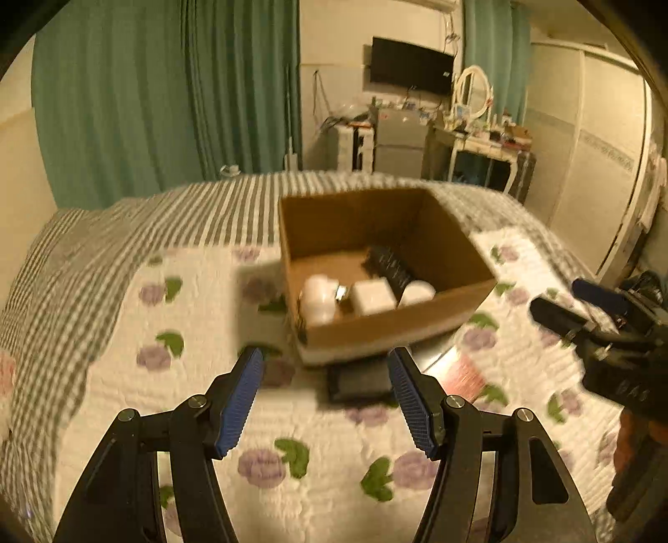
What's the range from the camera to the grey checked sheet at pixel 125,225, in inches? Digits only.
16.9
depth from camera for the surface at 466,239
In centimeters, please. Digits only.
27.7
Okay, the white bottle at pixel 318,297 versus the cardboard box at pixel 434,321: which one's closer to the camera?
cardboard box
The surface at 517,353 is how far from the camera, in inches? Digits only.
10.3
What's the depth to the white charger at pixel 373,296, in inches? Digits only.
12.3
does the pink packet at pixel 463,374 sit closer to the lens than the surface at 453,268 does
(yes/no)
yes
